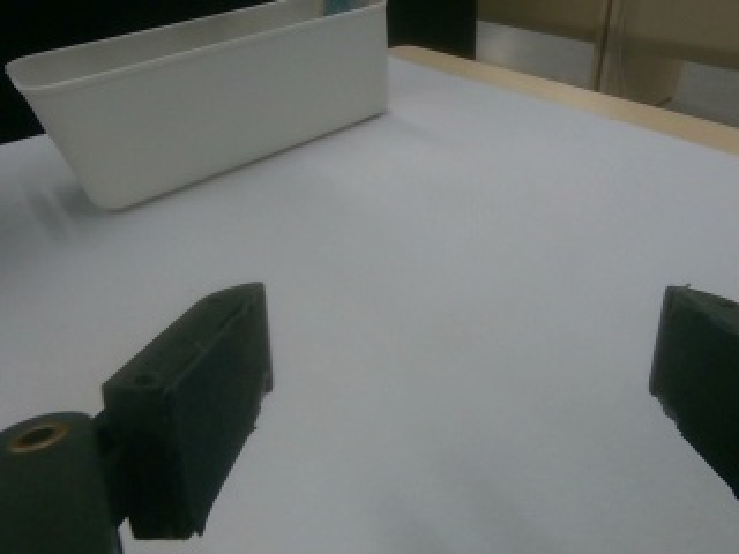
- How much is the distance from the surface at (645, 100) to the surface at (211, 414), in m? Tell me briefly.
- As the crow flies, the surface at (645, 100) to the surface at (211, 414) is 2.213 meters.
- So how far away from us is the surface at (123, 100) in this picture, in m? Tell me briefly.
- Measured from the camera, the surface at (123, 100) is 0.346 meters away.
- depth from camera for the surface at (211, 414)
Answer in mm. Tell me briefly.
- The surface at (211, 414) appears at a camera distance of 74 millimeters.
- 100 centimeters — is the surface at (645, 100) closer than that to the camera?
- nope
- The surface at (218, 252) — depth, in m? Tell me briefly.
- Relative to the camera, the surface at (218, 252) sits at a depth of 0.330 meters.
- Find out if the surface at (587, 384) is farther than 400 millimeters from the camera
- nope
